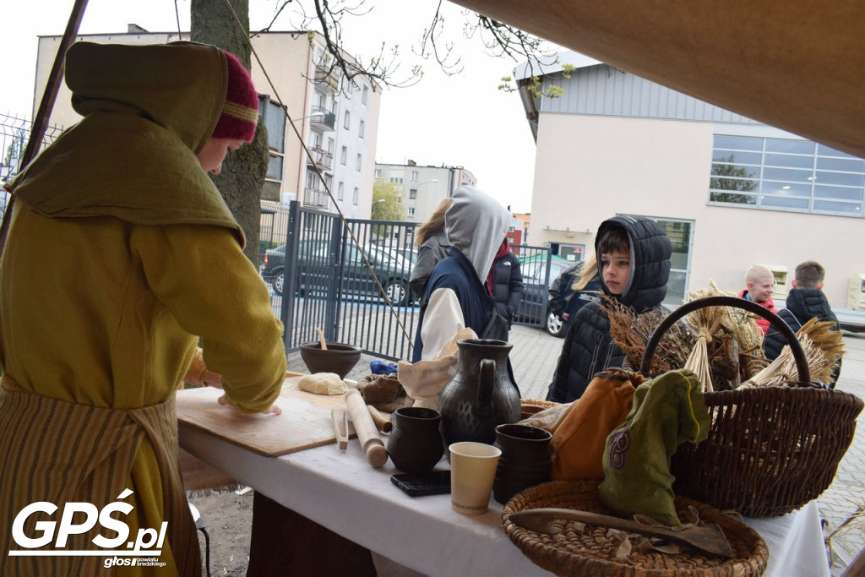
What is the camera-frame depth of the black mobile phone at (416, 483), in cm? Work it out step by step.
Opposite edges: (391, 483), (450, 477)
Actual size across the view ≈ 13.5 cm
Apparent size = √((450 − 391)² + (483 − 477)²) = 59 px
Focal length ≈ 580 px
Distance from the camera = focal length × actual size ÷ apparent size = 580 × 13.5 ÷ 59 = 132.7 cm
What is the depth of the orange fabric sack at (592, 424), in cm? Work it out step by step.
Opposite edges: (615, 368), (566, 480)
Actual size across the view ≈ 26.9 cm
Apparent size = √((615 − 566)² + (480 − 368)²) = 122 px
Distance from the camera = focal length × actual size ÷ apparent size = 580 × 26.9 ÷ 122 = 127.9 cm
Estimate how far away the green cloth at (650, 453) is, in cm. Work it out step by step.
Opposite edges: (676, 370), (629, 517)
Actual size across the view ≈ 30.0 cm
Apparent size = √((676 − 629)² + (517 − 370)²) = 154 px
Distance from the camera = focal length × actual size ÷ apparent size = 580 × 30.0 ÷ 154 = 113.0 cm
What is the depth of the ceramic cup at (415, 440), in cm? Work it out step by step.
Opposite edges: (415, 407), (415, 473)
Actual size across the view ≈ 15.7 cm
Apparent size = 473 − 407 = 66 px
Distance from the camera = focal length × actual size ÷ apparent size = 580 × 15.7 ÷ 66 = 138.0 cm
